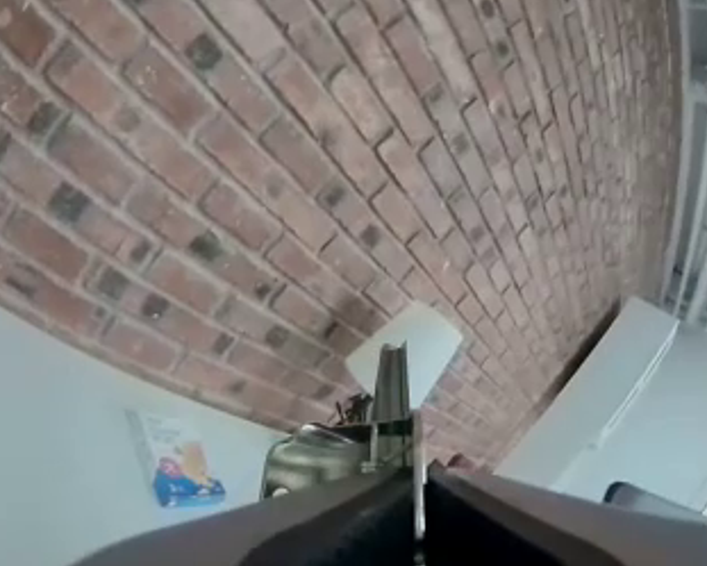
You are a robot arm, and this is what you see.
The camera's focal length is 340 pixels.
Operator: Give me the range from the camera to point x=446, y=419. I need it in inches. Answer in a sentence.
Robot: The camera is separated from point x=446, y=419 by 39.4 inches.
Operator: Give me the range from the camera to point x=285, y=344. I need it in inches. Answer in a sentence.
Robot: The camera is separated from point x=285, y=344 by 23.5 inches.
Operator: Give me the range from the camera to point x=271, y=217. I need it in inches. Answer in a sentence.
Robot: The camera is separated from point x=271, y=217 by 19.3 inches.
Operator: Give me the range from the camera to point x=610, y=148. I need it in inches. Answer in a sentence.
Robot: The camera is separated from point x=610, y=148 by 31.9 inches.
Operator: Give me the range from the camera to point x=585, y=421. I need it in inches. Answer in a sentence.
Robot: The camera is separated from point x=585, y=421 by 46.2 inches.
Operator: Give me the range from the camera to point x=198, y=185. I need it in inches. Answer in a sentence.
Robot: The camera is separated from point x=198, y=185 by 16.8 inches.
